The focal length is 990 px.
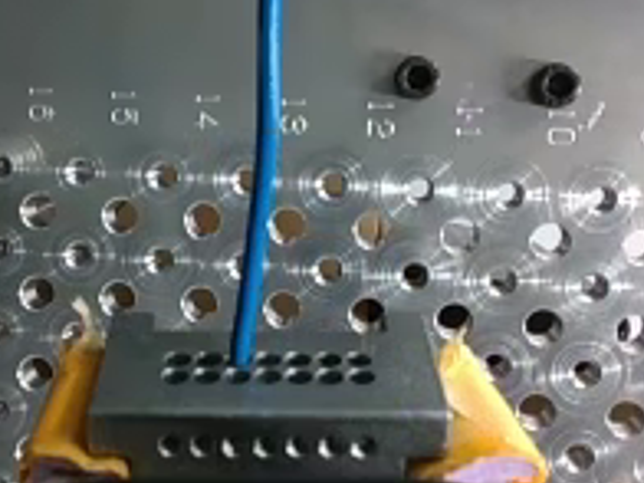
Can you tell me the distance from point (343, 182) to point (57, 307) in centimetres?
7.5

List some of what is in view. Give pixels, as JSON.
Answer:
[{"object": "connector", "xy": [271, 392]}]

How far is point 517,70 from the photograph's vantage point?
0.224 metres

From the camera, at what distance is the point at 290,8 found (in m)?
0.224

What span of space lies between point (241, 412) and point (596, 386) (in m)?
0.155

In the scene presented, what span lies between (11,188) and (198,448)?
0.498 feet

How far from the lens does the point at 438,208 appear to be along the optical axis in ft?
0.752

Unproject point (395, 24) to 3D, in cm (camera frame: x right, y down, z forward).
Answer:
(1.7, -4.9, 22.4)

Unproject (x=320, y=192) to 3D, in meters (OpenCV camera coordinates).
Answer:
(0.000, -0.011, 0.230)

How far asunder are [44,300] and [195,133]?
0.187 ft

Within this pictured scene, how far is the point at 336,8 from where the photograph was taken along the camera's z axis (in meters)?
0.224

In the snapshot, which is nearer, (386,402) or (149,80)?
(386,402)

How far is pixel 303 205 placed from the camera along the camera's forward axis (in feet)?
0.756

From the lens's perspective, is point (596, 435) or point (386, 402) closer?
point (386, 402)

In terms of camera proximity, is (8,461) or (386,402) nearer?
(386,402)

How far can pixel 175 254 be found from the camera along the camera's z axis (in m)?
0.233

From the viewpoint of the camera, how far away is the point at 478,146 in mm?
227

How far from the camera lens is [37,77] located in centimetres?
22.9
